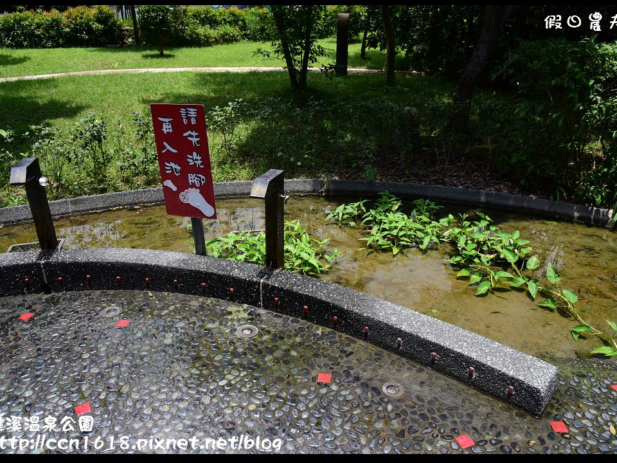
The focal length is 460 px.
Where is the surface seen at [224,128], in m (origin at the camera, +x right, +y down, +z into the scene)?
(-1.30, -1.60, 7.13)

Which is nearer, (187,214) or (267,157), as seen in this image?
(187,214)

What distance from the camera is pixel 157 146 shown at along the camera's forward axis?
3334mm

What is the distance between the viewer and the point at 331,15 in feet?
37.2

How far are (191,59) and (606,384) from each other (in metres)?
16.6

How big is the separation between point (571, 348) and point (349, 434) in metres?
1.82

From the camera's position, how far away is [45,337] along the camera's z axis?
297cm

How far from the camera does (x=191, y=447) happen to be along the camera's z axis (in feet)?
7.32

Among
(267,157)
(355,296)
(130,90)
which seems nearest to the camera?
(355,296)

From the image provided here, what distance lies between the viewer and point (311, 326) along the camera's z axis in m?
3.12

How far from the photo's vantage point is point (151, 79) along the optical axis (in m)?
12.2

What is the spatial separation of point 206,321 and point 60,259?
4.11 ft

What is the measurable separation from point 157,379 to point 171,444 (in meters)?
0.49

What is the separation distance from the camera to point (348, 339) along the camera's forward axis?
3.00 m

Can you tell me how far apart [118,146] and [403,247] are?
4651mm

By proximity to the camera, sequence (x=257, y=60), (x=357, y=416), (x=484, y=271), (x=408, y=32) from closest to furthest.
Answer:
(x=357, y=416)
(x=484, y=271)
(x=408, y=32)
(x=257, y=60)

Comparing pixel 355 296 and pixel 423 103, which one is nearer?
pixel 355 296

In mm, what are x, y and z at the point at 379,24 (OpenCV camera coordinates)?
(2114, -6148, 13633)

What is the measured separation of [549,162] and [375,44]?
10.3 meters

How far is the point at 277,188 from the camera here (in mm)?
3205

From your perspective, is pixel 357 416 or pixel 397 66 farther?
pixel 397 66

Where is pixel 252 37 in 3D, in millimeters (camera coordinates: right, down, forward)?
(-1223, -4266, 10086)

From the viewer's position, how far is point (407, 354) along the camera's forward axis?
2.83 metres
